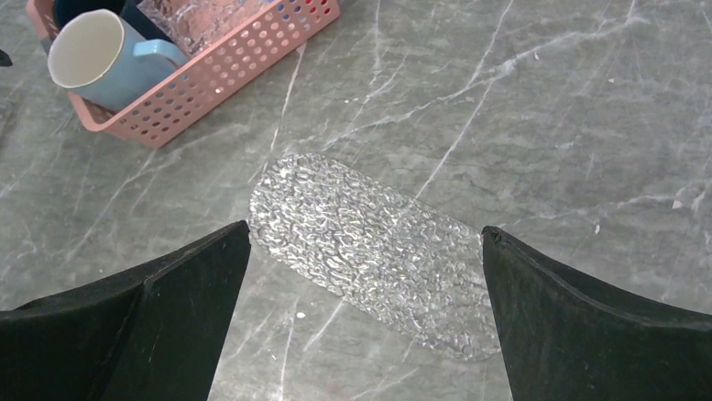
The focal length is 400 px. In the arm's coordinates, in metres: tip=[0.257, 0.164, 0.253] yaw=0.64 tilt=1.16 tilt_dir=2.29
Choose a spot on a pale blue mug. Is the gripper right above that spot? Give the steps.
Pale blue mug: pixel (106, 64)
Where the gripper would land: (418, 271)
Error right in the image ~ -0.270 m
Error up in the image ~ 0.178 m
Image right, in the arm's axes = (cos(yaw), sin(yaw)) = (cos(0.64), sin(0.64)) = (0.802, 0.597)
Image up, in the arm's axes = (-sin(yaw), cos(yaw)) = (-0.597, 0.802)
Move = error right * image right + error up * image up = -0.270 * (0.802, 0.597) + 0.178 * (-0.597, 0.802) = (-0.323, -0.018) m
New position = tip + move = (0.257, 0.164) + (-0.323, -0.018) = (-0.066, 0.146) m
Distance to move = sqrt((-0.323)**2 + (-0.018)**2) = 0.324 m
Lined up (within 0.02 m)? 0.324 >= 0.02, so no
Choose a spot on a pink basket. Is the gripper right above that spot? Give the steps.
Pink basket: pixel (228, 64)
Where the gripper would land: (418, 271)
Error right in the image ~ -0.189 m
Error up in the image ~ 0.209 m
Image right, in the arm's axes = (cos(yaw), sin(yaw)) = (cos(0.64), sin(0.64)) = (0.802, 0.597)
Image up, in the arm's axes = (-sin(yaw), cos(yaw)) = (-0.597, 0.802)
Move = error right * image right + error up * image up = -0.189 * (0.802, 0.597) + 0.209 * (-0.597, 0.802) = (-0.276, 0.055) m
New position = tip + move = (0.257, 0.164) + (-0.276, 0.055) = (-0.019, 0.219) m
Distance to move = sqrt((-0.276)**2 + 0.055**2) = 0.281 m
Lined up (within 0.02 m)? 0.281 >= 0.02, so no
